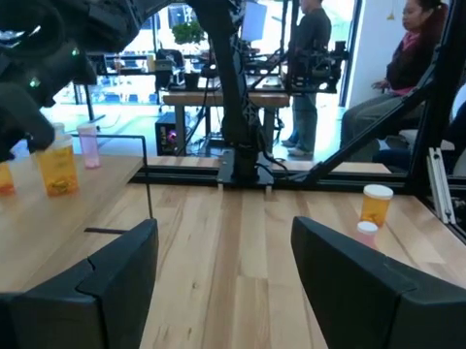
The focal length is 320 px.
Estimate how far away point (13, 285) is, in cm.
24.1
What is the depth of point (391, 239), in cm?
53.3
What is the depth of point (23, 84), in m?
0.281
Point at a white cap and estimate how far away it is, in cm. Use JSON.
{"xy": [379, 192], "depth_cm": 55.1}
